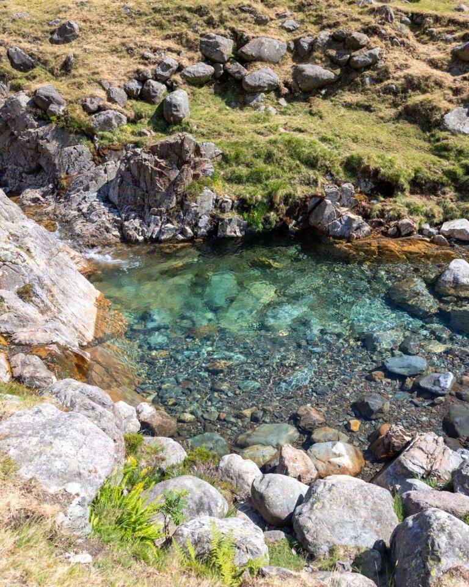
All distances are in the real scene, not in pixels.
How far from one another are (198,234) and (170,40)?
1687 centimetres

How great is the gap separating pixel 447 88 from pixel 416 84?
176 cm

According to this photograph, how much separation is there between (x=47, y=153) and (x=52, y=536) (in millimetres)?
21719

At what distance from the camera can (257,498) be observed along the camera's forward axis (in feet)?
22.0

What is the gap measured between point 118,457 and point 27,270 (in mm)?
6604

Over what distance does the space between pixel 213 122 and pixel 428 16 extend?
16.8 metres

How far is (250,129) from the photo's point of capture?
74.1 ft

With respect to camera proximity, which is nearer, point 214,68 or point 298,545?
point 298,545

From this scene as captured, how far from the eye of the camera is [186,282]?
15188mm

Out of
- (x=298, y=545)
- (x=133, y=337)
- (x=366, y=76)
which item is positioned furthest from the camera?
(x=366, y=76)

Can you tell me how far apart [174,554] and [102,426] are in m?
2.25

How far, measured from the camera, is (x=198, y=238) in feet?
59.4

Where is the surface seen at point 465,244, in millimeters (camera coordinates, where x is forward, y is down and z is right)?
(17000, -1979, 9422)

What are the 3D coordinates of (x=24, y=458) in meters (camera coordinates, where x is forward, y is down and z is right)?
(4.68, 1.85, -2.35)

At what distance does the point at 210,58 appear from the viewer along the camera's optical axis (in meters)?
26.7

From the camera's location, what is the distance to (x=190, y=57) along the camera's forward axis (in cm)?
2661

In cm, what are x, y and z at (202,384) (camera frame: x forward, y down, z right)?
(1030, 224, -79)

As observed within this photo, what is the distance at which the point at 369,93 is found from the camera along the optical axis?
25.0 meters

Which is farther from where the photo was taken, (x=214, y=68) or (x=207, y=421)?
(x=214, y=68)

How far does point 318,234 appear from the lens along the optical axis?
18.3 m

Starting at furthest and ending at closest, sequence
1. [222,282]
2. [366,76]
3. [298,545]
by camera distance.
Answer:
[366,76]
[222,282]
[298,545]

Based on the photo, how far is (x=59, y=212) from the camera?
62.8 ft

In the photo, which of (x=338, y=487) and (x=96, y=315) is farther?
(x=96, y=315)
